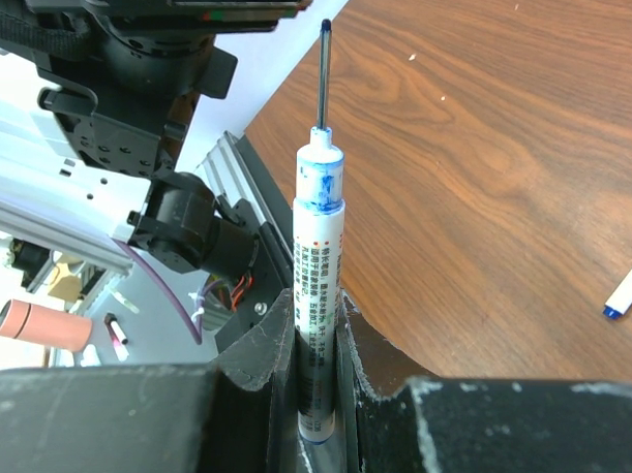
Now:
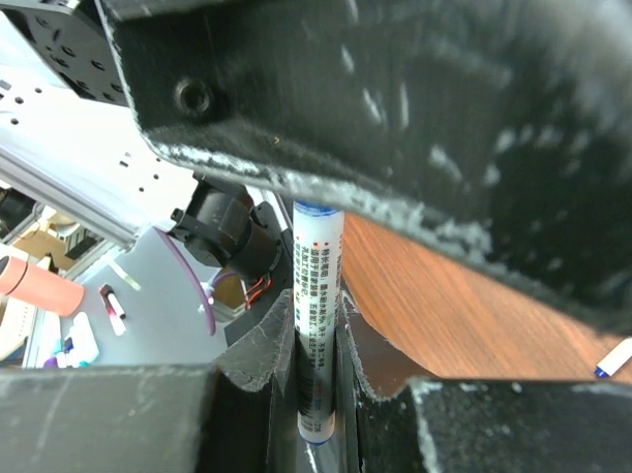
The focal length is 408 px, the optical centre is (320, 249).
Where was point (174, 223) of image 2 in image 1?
[132, 228]
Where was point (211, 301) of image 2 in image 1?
[201, 311]
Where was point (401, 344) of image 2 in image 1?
[388, 320]
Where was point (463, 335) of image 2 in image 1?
[451, 297]
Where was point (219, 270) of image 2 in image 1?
[207, 277]
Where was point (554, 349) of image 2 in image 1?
[554, 294]
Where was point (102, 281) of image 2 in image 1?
[106, 310]
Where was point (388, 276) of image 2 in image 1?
[367, 249]
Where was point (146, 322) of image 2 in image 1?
[145, 344]
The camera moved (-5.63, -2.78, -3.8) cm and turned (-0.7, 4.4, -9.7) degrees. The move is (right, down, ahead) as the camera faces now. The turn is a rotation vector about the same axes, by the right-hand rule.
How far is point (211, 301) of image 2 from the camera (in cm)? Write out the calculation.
Match in image 1: (201, 311)
Lens distortion: small
Without the rotation = (201, 311) rotated by (0.7, -4.4, 9.7) degrees = (158, 283)
Disparity in x = 158 - 211 = -53 px
Pixels from centre = 158 - 320 = -162 px
Depth = (focal length * move right - pixels from centre * move ahead) / disparity = (408 * (-5.63) - (-162) * (-3.8)) / (-53) = (-2297.04 - 615.6) / (-53) = -2912.64 / (-53) = 55.0 cm
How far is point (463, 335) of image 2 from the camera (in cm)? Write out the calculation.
Match in image 1: (451, 297)
Lens distortion: small
Without the rotation = (451, 297) rotated by (0.7, -4.4, 9.7) degrees = (408, 309)
Disparity in x = 408 - 463 = -55 px
Pixels from centre = 408 - 320 = 88 px
Depth = (focal length * move right - pixels from centre * move ahead) / disparity = (408 * (-5.63) - 88 * (-3.8)) / (-55) = (-2297.04 - (-334.4)) / (-55) = -1962.64 / (-55) = 35.7 cm
